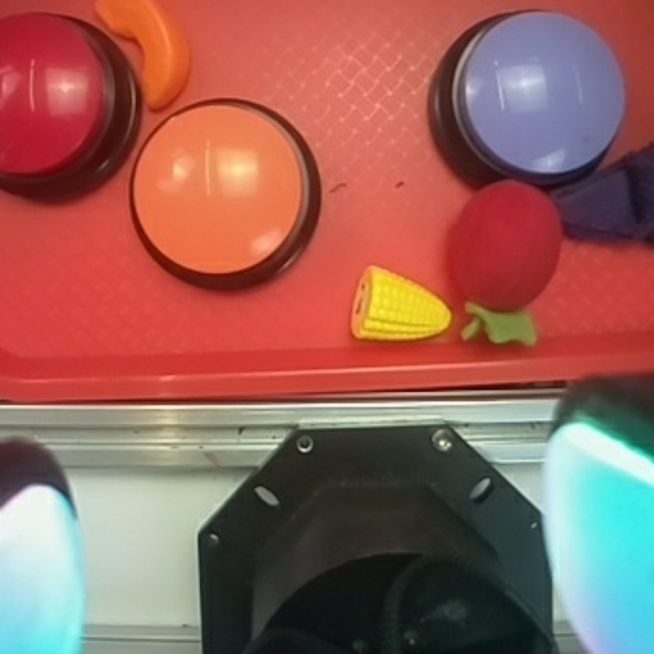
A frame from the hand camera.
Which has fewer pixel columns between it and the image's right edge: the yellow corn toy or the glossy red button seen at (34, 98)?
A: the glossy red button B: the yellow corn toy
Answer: B: the yellow corn toy
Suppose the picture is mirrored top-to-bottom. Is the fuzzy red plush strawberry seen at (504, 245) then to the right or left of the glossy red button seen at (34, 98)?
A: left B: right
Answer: B: right
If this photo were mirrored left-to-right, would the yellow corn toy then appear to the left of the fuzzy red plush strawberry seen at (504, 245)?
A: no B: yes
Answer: A: no
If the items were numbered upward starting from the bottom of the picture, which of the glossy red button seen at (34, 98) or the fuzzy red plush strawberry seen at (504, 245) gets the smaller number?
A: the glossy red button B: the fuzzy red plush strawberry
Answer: B: the fuzzy red plush strawberry
